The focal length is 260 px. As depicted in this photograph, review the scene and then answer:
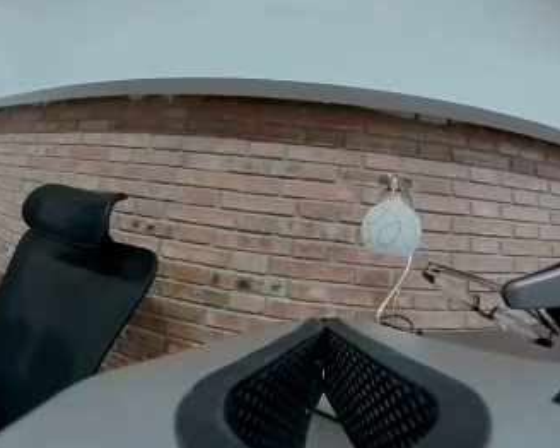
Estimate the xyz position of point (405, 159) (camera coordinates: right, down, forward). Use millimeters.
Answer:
(399, -201, 740)

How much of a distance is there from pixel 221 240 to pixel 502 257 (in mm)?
917

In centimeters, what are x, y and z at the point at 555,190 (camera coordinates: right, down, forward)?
(102.5, -9.2, 63.8)

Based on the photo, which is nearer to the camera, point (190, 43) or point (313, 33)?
point (313, 33)

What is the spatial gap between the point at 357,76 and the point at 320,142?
23.8 cm

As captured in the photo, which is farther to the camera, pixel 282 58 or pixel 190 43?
pixel 190 43

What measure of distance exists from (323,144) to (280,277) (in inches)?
17.10

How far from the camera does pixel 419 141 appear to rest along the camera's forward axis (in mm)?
738

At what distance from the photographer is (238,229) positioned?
31.43 inches

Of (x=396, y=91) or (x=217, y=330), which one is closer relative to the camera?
(x=396, y=91)

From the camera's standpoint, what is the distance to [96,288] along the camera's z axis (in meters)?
0.60

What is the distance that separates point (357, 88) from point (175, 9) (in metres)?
0.79

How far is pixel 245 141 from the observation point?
32.41 inches

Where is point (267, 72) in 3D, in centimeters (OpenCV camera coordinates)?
(-4.9, -44.3, 68.5)

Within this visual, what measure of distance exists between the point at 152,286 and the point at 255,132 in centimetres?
60.6

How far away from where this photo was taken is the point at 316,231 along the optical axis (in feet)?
2.51

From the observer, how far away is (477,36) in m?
0.58

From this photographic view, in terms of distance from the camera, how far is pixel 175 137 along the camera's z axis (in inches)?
34.05

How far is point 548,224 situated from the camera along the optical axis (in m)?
0.64

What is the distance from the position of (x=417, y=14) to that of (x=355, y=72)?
36.2 cm

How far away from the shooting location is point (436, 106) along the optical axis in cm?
63.5
